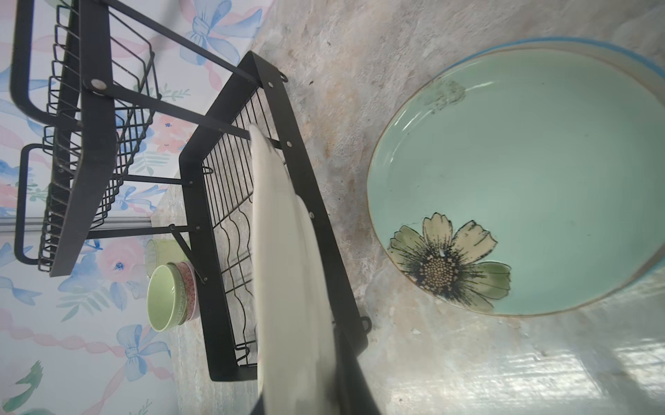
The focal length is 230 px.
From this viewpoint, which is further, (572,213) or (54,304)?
(54,304)

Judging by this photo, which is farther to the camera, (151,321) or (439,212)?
(151,321)

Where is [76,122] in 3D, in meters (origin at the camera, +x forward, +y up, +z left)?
(0.149, 0.051, 0.152)

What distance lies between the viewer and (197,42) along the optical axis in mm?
453

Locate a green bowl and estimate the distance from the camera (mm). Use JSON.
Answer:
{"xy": [163, 298], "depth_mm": 477}

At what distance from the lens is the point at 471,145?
0.691 feet

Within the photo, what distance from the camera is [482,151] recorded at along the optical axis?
20.6 cm

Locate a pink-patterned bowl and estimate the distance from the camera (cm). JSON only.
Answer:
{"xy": [189, 287], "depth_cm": 43.6}

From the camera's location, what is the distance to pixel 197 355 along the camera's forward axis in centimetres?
57.1

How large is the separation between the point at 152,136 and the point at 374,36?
56.6 cm

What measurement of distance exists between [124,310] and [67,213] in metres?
0.717

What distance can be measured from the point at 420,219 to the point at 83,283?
0.921 m

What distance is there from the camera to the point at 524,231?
0.187 meters

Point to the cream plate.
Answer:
(284, 251)

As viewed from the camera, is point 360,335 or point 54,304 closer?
point 360,335

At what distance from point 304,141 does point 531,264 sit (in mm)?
292

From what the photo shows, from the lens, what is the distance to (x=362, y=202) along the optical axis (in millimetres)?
295

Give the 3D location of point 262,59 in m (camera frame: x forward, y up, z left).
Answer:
(0.347, 0.207, 0.078)

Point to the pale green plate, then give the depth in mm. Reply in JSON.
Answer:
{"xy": [521, 172], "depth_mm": 192}

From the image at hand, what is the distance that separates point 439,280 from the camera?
21.5 centimetres

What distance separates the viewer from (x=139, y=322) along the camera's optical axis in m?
0.721
